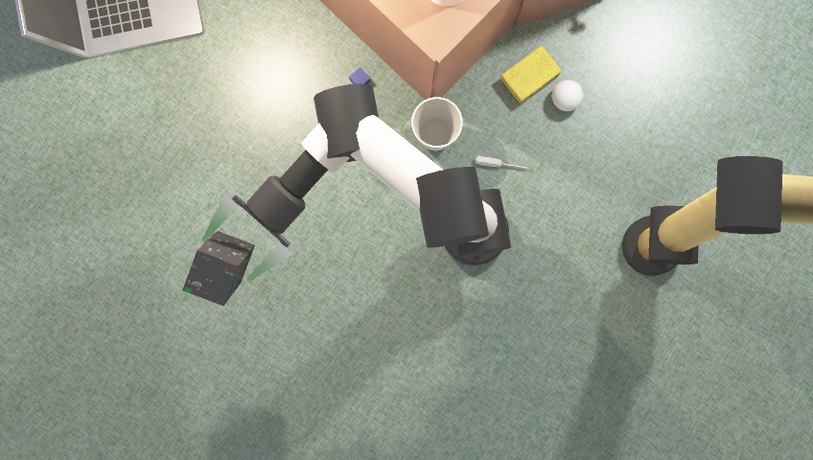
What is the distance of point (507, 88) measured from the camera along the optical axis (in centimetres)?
220.7

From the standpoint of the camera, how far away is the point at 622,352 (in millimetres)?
2160

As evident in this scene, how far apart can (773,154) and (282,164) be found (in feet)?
2.946

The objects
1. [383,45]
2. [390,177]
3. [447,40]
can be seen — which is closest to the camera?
[390,177]

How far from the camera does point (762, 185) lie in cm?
149.3

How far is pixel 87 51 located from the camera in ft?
7.239

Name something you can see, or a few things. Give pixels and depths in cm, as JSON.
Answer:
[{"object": "ball", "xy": [568, 95], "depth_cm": 215.5}, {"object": "sponge", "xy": [530, 75], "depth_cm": 218.0}]

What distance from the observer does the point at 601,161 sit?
219.8cm

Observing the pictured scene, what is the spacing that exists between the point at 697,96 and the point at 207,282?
988mm

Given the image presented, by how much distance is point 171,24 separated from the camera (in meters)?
2.213

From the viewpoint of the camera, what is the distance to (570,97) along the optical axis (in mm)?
2155

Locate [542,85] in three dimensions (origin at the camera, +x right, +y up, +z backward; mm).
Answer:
(246, 262, -2180)

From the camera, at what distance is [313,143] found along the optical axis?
1.812 meters

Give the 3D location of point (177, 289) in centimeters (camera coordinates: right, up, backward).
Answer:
(-41.3, -10.8, -217.0)

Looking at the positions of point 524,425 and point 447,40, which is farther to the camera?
point 524,425

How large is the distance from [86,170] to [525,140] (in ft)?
2.638

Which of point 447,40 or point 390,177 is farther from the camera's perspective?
point 447,40

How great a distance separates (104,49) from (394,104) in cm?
54.1
